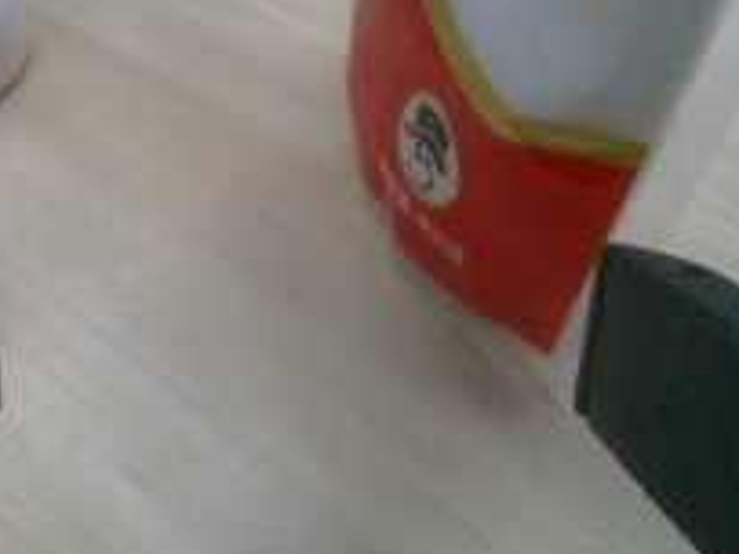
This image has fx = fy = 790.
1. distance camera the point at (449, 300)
18.2 cm
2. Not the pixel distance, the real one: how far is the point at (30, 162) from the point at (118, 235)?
3.7 cm
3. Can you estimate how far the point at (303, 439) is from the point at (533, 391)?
4.8 cm
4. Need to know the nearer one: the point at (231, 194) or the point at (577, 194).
the point at (577, 194)
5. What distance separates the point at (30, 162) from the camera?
19.4 cm
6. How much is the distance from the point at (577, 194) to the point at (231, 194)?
9.0 cm
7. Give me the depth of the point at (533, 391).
17.0 cm
